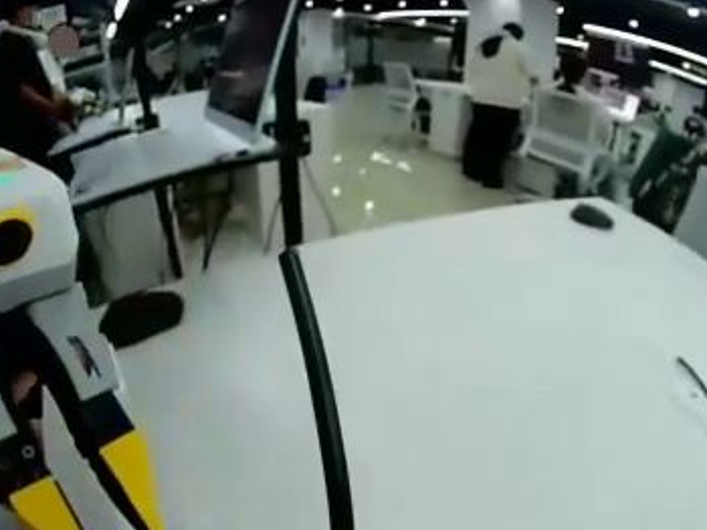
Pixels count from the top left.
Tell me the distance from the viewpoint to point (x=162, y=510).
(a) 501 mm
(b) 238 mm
b

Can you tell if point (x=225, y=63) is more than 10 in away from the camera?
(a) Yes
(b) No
a

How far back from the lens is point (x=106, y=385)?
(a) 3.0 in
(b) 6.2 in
b

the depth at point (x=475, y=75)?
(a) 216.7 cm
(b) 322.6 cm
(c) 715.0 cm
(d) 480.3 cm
b

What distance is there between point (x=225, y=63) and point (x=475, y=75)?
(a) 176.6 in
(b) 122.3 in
b

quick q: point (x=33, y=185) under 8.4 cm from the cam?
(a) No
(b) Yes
a

